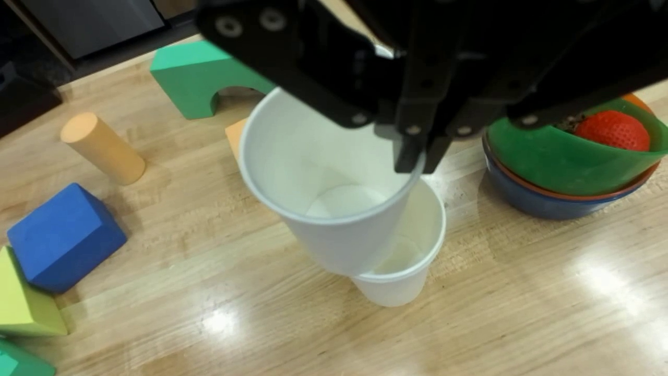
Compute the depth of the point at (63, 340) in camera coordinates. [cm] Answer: Its depth is about 34.5 cm.
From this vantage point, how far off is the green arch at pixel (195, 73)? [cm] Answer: The camera is 41.5 cm from the green arch at pixel (195, 73).
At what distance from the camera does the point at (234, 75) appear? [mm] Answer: Estimated at 420 mm.
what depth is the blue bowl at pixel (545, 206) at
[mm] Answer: Estimated at 304 mm.
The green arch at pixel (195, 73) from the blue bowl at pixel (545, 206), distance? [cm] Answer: 36.4 cm
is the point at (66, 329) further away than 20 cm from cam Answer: Yes.
